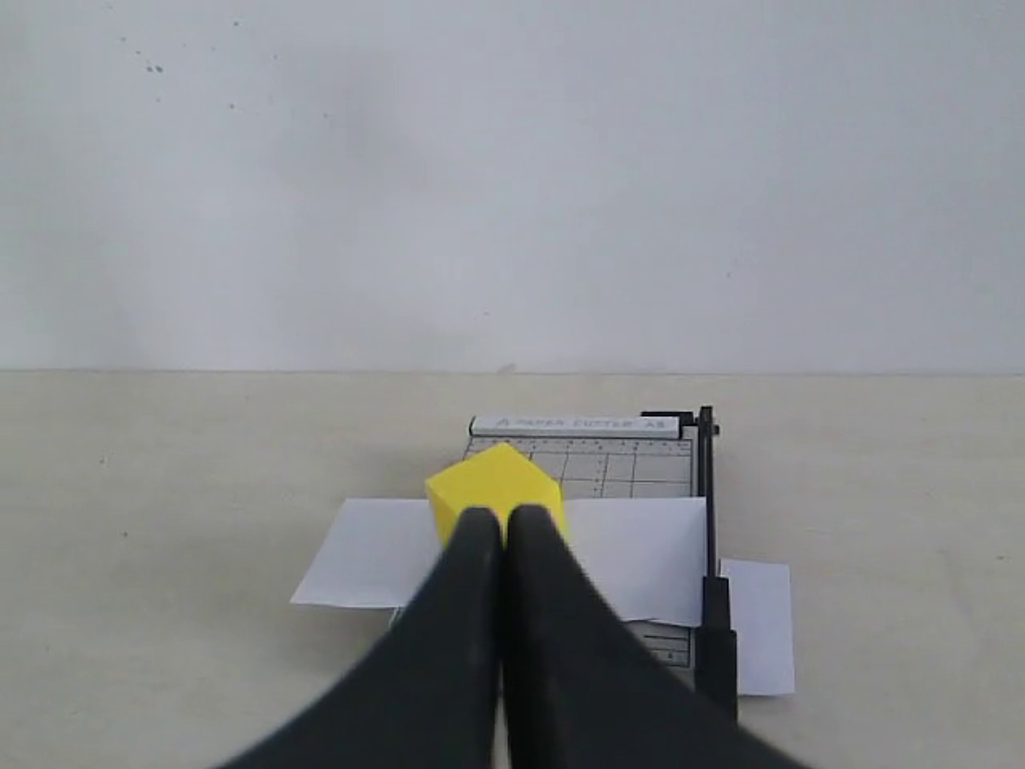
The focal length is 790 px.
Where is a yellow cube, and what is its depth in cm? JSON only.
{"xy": [497, 479], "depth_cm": 48.4}
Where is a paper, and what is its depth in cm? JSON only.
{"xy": [759, 585], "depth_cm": 50.8}
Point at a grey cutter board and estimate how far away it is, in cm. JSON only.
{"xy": [606, 455], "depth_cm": 58.9}
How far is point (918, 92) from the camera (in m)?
0.583
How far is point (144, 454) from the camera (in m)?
0.750
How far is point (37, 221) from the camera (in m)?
0.836
